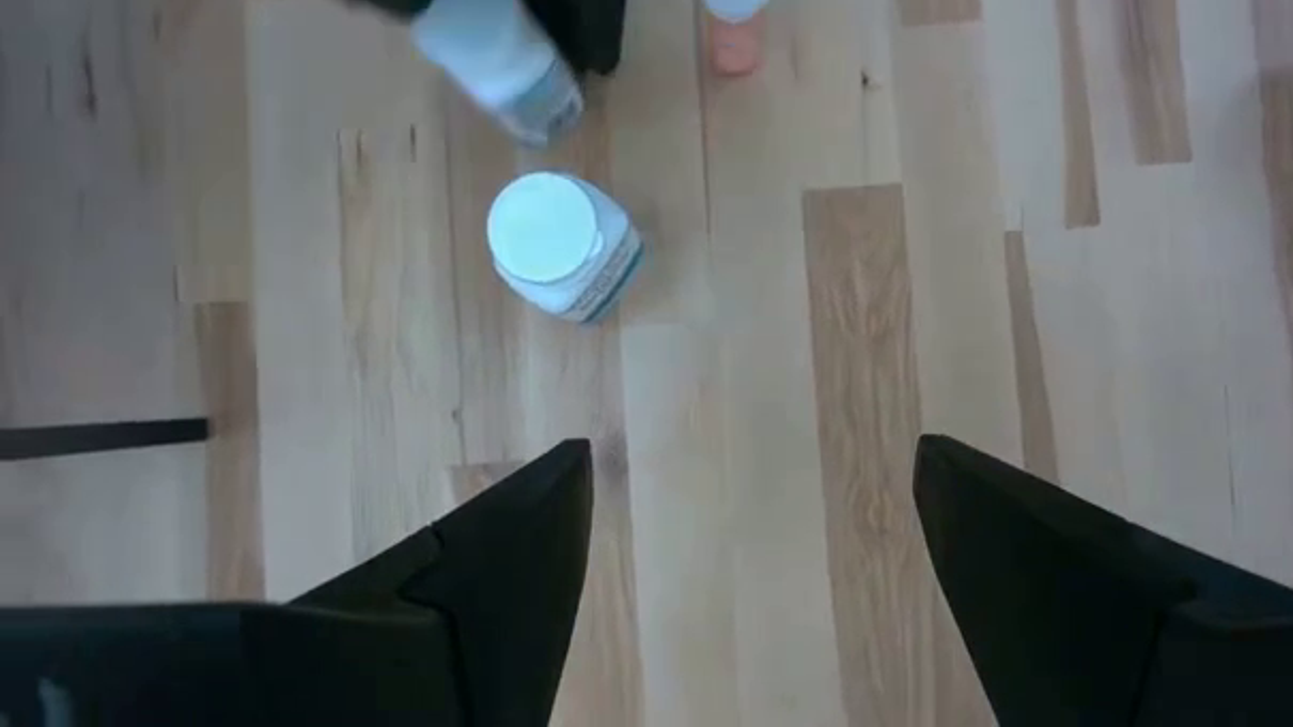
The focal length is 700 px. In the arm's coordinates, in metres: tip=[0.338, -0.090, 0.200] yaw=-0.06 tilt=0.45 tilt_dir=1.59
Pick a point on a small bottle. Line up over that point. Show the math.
Small bottle: at (563, 234)
Going straight down, the gripper lands at: (732, 434)
Offset right in the picture: about -0.058 m
Offset up in the picture: about 0.071 m
Picture right, in the arm's axes = (cos(yaw), sin(yaw)) = (cos(-0.06), sin(-0.06)) = (0.998, -0.060)
Picture up, in the arm's axes = (-sin(yaw), cos(yaw)) = (0.060, 0.998)
Move = offset right * picture right + offset up * picture up = -0.058 * (0.998, -0.060) + 0.071 * (0.060, 0.998) = (-0.054, 0.074) m
Target = tip + move = (0.338, -0.090) + (-0.054, 0.074) = (0.284, -0.016) m
Length of the move = sqrt((-0.054)^2 + 0.074^2) = 0.092 m
Lined up before moving (within 0.02 m)? 0.092 >= 0.02, so no
